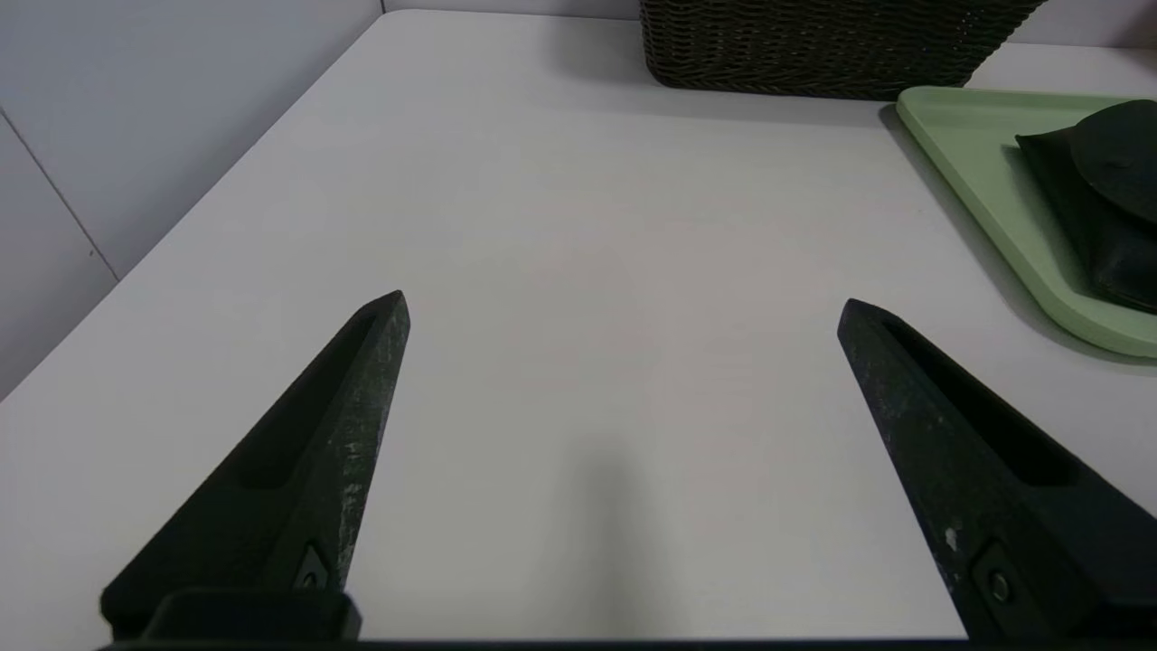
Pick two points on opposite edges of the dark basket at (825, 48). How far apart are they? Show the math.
Real span ≈ 23.9 cm
Opposite edges: (645, 50), (993, 50)
Span in pixels = 993 - 645 = 348 px
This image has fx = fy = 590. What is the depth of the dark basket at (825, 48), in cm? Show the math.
Distance = focal length · real span / span in pixels = 590 · 23.9 / 348 = 40.5 cm
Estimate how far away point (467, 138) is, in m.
0.37
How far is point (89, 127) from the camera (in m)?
0.26
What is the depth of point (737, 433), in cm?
21.4
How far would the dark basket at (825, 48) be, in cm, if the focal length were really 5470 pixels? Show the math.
Distance = focal length · real span / span in pixels = 5470 · 23.9 / 348 = 375.7 cm
